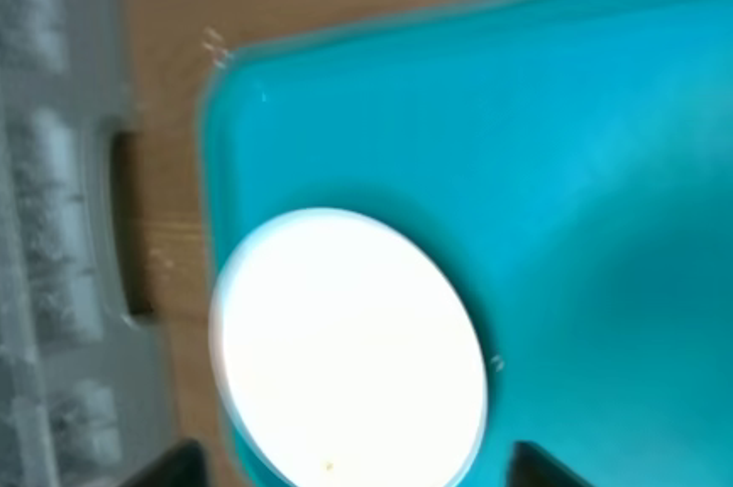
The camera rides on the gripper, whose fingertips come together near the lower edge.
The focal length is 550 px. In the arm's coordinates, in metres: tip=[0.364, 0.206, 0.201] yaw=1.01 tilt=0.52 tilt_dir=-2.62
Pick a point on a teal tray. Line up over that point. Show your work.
Teal tray: pixel (622, 137)
Where the gripper would land: (545, 267)
Offset right in the image ≈ 0.030 m
Offset up in the image ≈ 0.065 m
Image right, in the arm's axes = (cos(yaw), sin(yaw)) = (cos(1.01), sin(1.01)) = (0.532, 0.847)
Image up, in the arm's axes = (-sin(yaw), cos(yaw)) = (-0.847, 0.532)
Move = offset right × image right + offset up × image up = 0.030 × (0.532, 0.847) + 0.065 × (-0.847, 0.532) = (-0.039, 0.060) m
New position = tip + move = (0.364, 0.206) + (-0.039, 0.060) = (0.325, 0.266) m
Length of the move = √((-0.039)² + 0.060²) = 0.072 m
Lined up before the move (within 0.02 m)? 0.072 ≥ 0.02, so no
